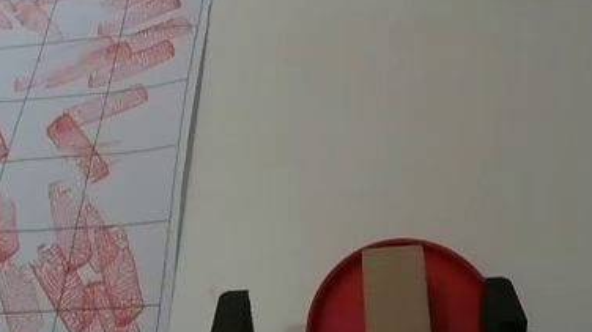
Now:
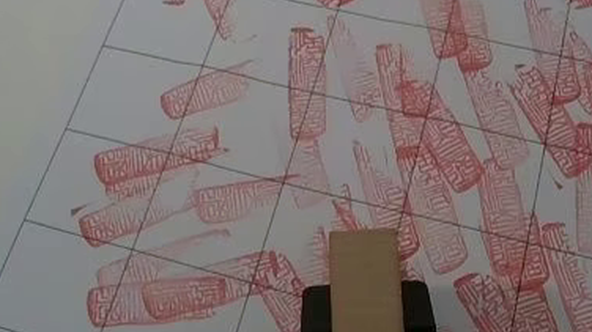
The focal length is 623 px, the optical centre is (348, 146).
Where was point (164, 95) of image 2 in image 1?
out of view
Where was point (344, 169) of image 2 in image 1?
out of view
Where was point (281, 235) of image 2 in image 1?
out of view
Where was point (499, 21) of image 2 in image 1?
[27, 211]
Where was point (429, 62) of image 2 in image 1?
out of view
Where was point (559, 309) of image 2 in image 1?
out of view
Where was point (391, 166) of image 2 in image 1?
out of view
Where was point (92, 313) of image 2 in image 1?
out of view
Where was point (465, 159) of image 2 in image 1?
out of view
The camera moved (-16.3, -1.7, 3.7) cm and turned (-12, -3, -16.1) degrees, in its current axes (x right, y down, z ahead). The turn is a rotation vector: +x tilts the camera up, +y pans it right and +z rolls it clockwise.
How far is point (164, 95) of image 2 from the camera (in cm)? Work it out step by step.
In image 1: out of view, so can't triangulate
Estimated depth ≈ 21.1 cm
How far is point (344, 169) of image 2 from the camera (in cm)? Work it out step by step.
In image 1: out of view, so can't triangulate
Estimated depth ≈ 19.9 cm
